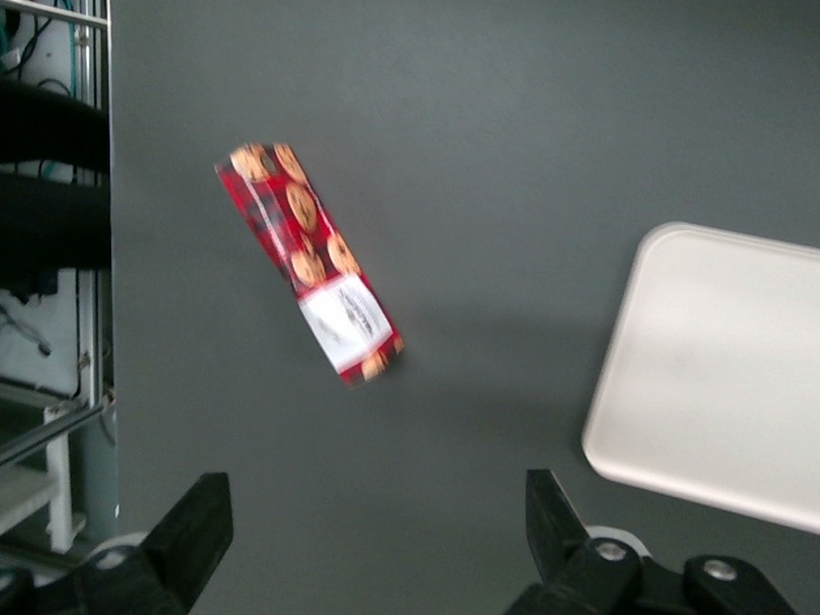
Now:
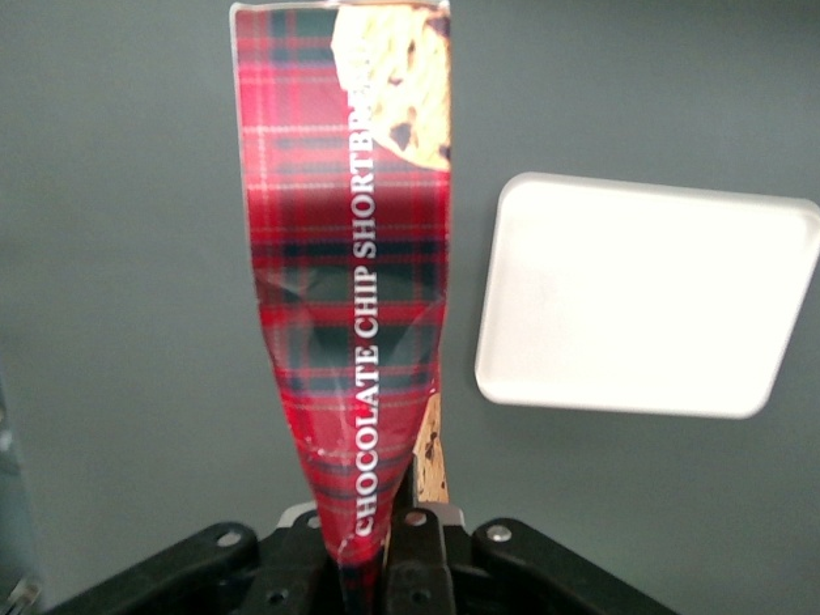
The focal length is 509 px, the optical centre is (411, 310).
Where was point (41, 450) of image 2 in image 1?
[124, 413]
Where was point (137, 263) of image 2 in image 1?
[233, 244]
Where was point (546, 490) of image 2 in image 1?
hidden
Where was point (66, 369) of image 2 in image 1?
[156, 339]
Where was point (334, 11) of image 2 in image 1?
moved
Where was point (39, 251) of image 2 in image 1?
[151, 223]
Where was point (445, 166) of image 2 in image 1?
moved
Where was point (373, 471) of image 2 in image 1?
moved
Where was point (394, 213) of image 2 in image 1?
moved
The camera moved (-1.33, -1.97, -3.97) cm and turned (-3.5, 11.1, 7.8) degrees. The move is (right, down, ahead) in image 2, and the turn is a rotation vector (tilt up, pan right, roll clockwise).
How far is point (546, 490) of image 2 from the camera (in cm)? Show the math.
In image 1: hidden, so can't triangulate
Depth by eye: about 61.8 cm
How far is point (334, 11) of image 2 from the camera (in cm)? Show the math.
In image 1: it moved, so can't triangulate
Depth by eye: about 8.1 cm
